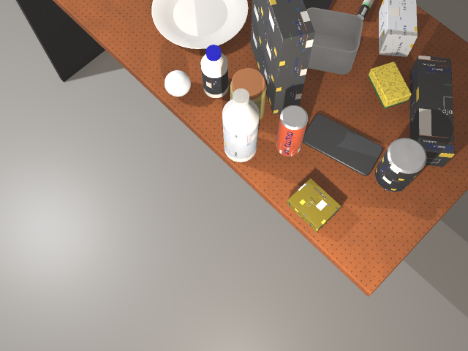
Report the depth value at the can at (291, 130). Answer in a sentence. It's 1.044 meters away.
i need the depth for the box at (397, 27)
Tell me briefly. Maybe 1.186 meters.
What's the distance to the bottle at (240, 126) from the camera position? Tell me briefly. Somewhere near 1.011 meters.
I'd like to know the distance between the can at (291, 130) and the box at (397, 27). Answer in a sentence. My estimate is 0.365 meters.
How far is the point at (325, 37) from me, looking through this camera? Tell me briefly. Approximately 1.267 meters.
